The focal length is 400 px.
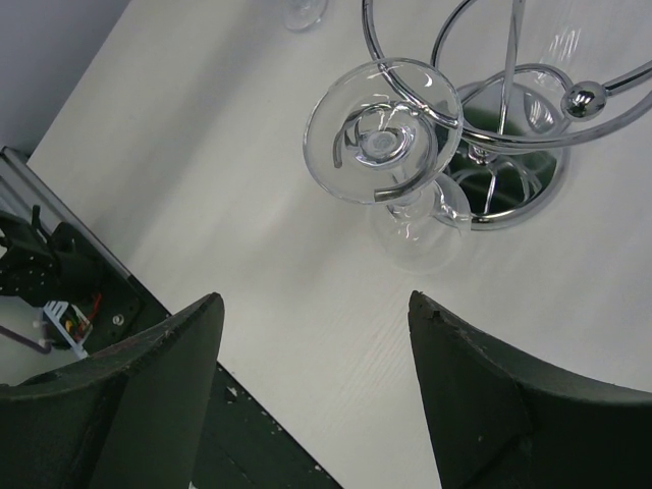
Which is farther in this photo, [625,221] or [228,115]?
[228,115]

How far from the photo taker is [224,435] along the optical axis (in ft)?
1.417

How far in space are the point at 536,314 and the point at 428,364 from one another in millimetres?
283

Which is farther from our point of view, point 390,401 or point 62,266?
point 62,266

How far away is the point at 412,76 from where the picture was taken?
0.177 m

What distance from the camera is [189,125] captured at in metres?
0.527

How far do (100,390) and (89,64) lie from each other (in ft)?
2.537

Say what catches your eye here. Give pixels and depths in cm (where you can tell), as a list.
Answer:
- wine glass rack (513, 178)
- table (254, 255): 46.2 cm

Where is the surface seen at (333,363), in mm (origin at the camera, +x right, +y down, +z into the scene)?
(8, 118, 410)

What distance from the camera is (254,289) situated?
454 millimetres

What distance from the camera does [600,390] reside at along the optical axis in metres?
0.066

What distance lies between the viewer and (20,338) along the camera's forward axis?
56.2 cm

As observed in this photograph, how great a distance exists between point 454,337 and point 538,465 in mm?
39

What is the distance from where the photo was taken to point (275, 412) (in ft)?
1.382

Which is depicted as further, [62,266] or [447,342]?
[62,266]

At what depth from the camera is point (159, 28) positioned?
577 mm

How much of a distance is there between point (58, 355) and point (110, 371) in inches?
22.44

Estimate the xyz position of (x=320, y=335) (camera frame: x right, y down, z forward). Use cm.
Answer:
(-0.6, 9.2, 42.0)
